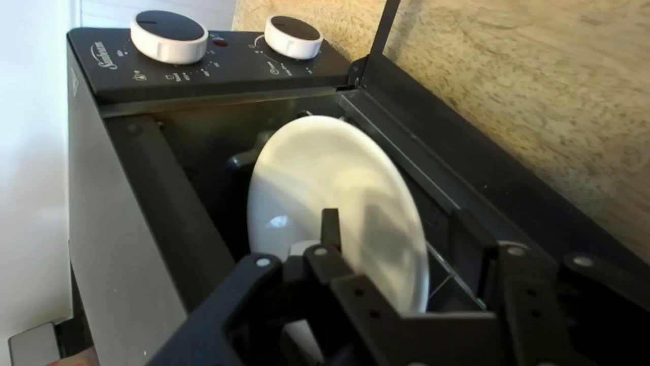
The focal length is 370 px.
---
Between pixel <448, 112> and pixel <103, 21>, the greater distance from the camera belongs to pixel <103, 21>.
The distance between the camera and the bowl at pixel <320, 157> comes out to 193 mm.
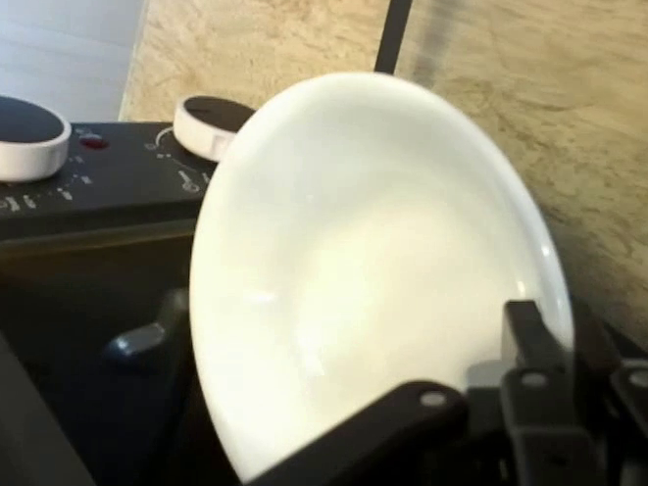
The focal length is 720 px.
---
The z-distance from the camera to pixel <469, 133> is 162 mm.
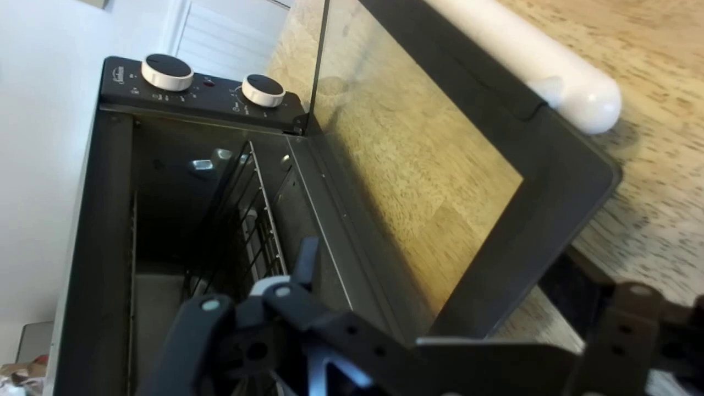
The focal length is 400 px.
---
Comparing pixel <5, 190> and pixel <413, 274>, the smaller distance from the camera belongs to pixel <413, 274>.
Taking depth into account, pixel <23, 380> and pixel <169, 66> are 1516 mm apart.
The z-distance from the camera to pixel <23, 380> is 1330 mm.
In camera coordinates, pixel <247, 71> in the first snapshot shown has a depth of 241 mm.
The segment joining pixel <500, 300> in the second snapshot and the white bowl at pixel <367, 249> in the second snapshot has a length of 44 mm.
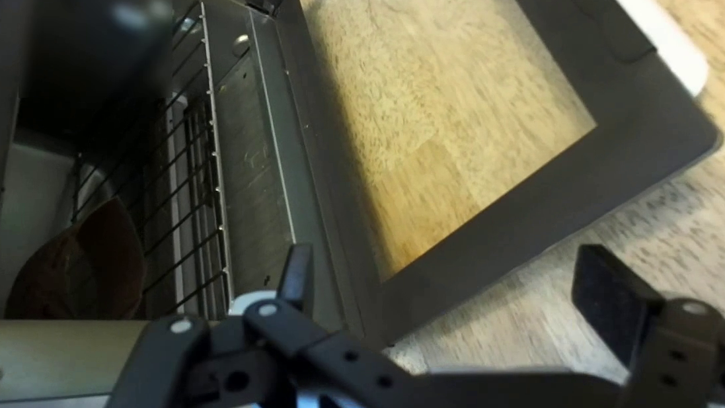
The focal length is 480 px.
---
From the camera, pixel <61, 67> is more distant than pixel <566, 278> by 152 mm.
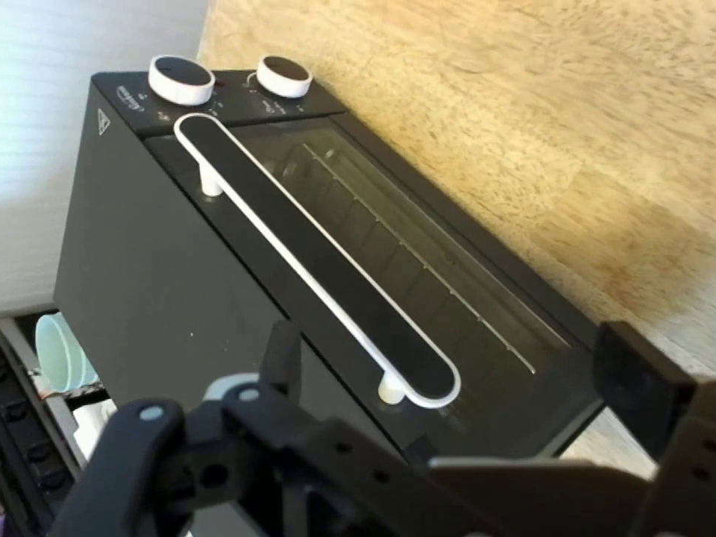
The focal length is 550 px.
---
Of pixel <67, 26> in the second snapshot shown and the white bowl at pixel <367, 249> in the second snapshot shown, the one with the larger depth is pixel <67, 26> in the second snapshot shown.
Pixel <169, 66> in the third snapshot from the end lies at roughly 362 mm from the camera.
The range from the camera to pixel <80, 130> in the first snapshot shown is 218 mm.
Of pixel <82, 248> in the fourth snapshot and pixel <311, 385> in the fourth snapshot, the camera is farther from pixel <82, 248> in the fourth snapshot.
